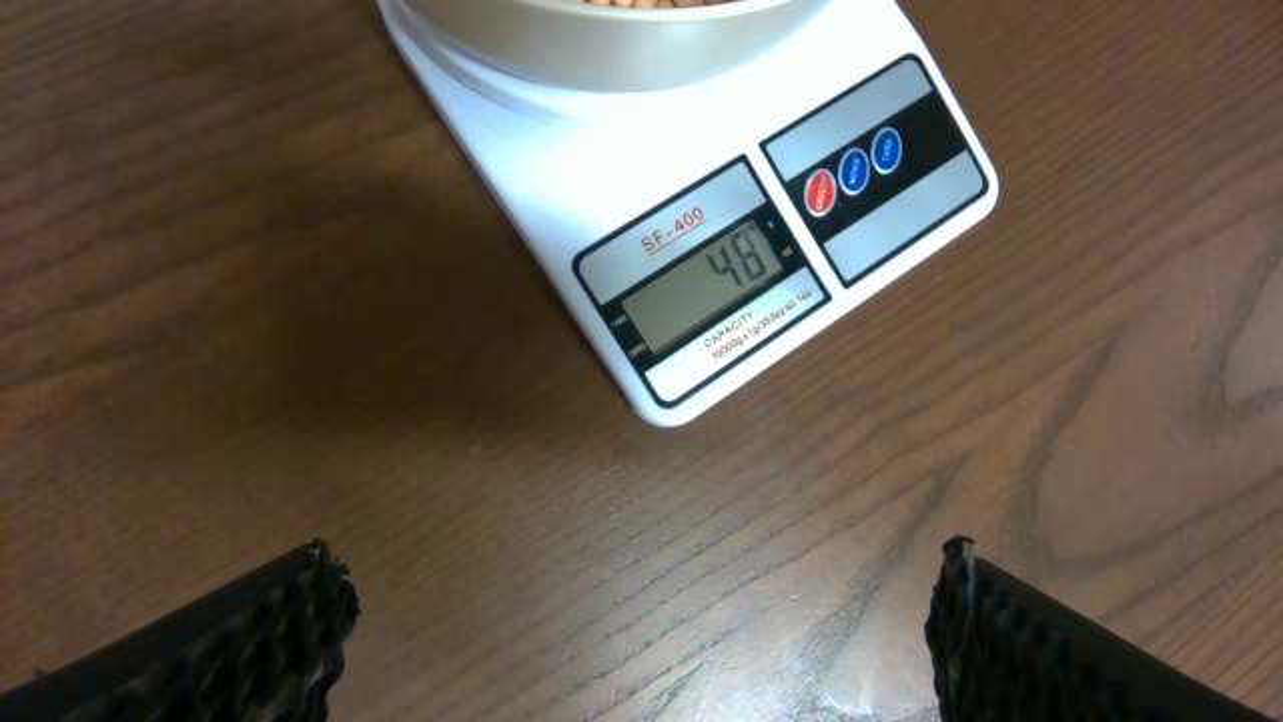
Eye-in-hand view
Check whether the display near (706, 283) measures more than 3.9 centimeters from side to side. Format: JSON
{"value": false}
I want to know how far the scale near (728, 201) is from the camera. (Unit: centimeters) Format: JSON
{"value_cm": 20.8}
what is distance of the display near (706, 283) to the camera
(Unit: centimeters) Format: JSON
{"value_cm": 20.5}
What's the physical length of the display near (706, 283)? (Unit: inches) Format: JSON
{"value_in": 2.0}
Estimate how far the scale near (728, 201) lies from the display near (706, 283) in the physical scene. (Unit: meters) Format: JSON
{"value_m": 0.028}
